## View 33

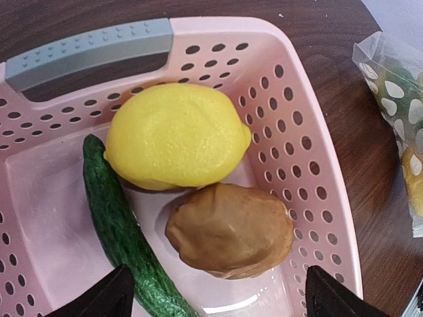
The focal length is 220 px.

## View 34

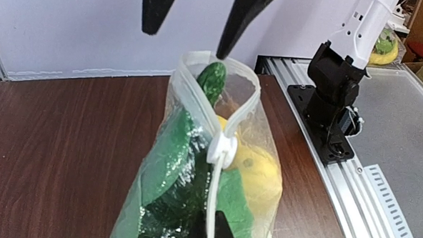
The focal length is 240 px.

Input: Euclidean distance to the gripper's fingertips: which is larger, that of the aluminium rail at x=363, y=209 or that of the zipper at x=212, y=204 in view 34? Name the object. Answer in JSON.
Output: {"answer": "aluminium rail"}
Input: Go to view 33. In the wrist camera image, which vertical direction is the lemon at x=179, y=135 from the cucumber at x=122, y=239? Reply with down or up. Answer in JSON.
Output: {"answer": "up"}
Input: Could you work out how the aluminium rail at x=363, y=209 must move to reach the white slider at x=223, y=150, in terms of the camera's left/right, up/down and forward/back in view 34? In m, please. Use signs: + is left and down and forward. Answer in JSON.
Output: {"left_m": 0.233, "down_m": -0.151, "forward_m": -0.186}
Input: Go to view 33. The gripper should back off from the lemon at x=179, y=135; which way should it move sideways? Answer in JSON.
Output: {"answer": "right"}
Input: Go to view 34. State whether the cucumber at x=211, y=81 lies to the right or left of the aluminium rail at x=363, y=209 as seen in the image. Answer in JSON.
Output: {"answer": "left"}
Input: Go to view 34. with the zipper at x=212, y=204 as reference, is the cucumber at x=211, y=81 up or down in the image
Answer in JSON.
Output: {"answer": "up"}
